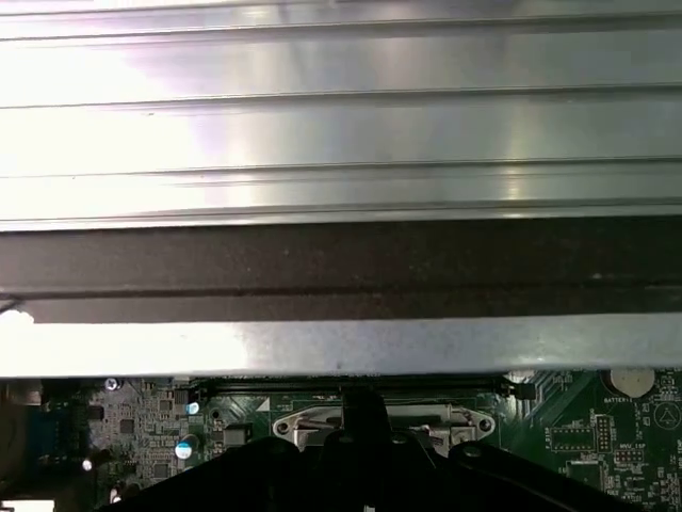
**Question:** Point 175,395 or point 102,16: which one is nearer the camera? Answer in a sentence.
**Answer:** In the depth comparison of point 175,395 and point 102,16, the closer one is point 175,395.

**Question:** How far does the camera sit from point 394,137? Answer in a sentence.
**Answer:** The distance from the camera to point 394,137 is 220 mm.

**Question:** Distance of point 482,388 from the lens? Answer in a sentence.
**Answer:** The range from the camera to point 482,388 is 193 mm.

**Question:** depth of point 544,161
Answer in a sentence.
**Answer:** The z-distance from the camera to point 544,161 is 215 mm.

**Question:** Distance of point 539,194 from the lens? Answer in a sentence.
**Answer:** Point 539,194 appears at a camera distance of 209 mm.

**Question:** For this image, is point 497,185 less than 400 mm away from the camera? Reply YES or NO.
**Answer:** YES

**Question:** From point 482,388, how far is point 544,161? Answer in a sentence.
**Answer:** The vector from point 482,388 to point 544,161 has a length of 118 mm.

